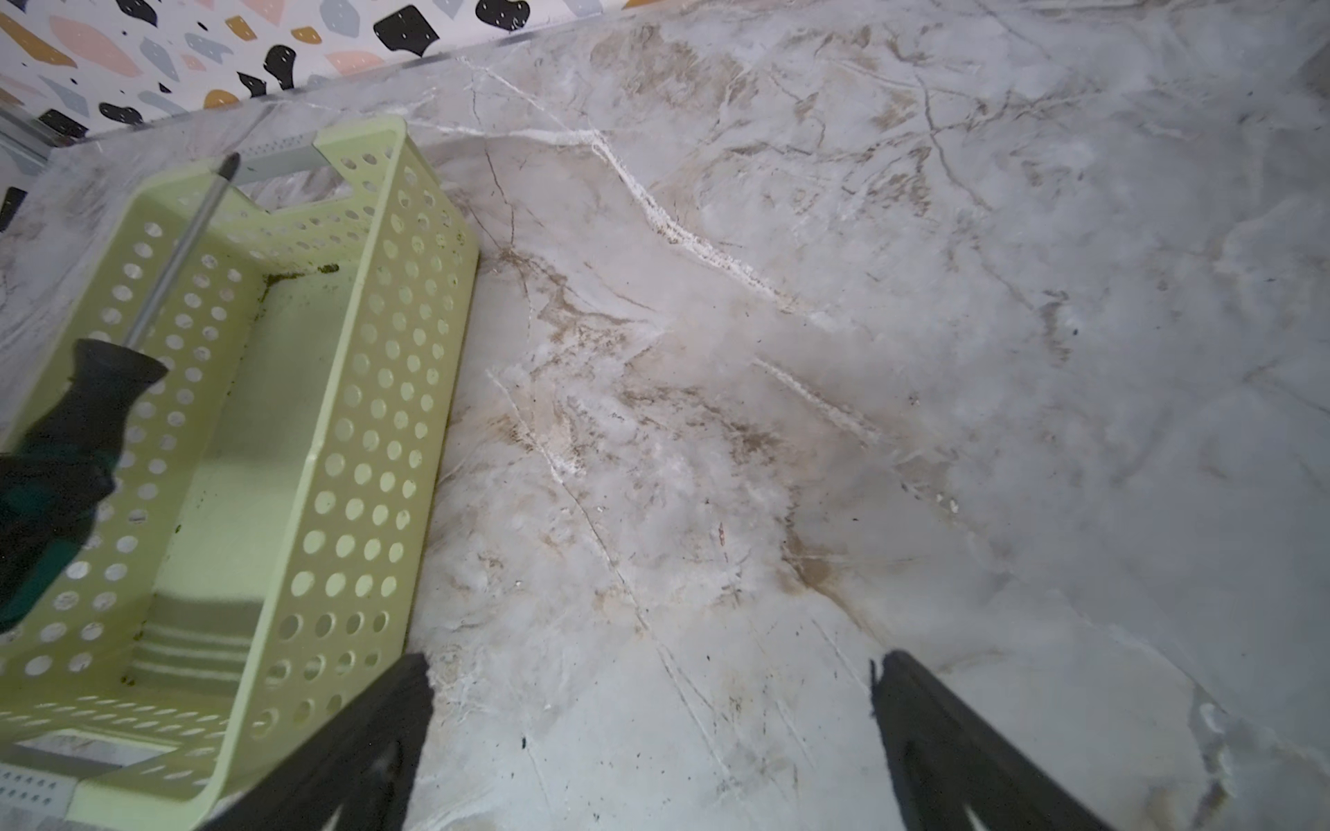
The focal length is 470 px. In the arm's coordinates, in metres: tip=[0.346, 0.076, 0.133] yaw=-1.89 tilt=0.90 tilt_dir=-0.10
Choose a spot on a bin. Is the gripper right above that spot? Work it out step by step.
Bin: pixel (361, 445)
Where the gripper would land: (730, 652)
Gap right in the picture ≈ -0.152 m
Gap up in the picture ≈ 0.077 m
Picture right, in the arm's axes = (cos(yaw), sin(yaw)) = (cos(-1.89), sin(-1.89)) = (-0.314, -0.949)
Picture up, in the arm's axes = (-sin(yaw), cos(yaw)) = (0.949, -0.314)
Move = gap right * picture right + gap up * picture up = -0.152 * (-0.314, -0.949) + 0.077 * (0.949, -0.314) = (0.121, 0.120) m
Goal = tip + move = (0.346, 0.076) + (0.121, 0.120) = (0.467, 0.196) m
Distance to move = sqrt(0.121^2 + 0.120^2) = 0.170 m
Lined up (within 0.02 m)? 0.170 >= 0.02, so no
